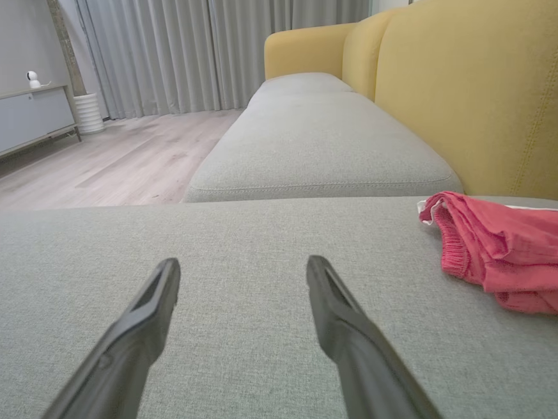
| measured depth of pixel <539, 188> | 54.2 cm |
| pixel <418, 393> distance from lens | 6.1 cm |
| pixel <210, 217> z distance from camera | 40.8 cm |
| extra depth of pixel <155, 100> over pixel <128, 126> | 48.9 cm |
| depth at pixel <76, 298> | 26.2 cm |
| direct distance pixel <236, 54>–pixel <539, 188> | 348.9 cm |
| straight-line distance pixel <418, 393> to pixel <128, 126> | 369.2 cm |
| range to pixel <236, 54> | 350.4 cm |
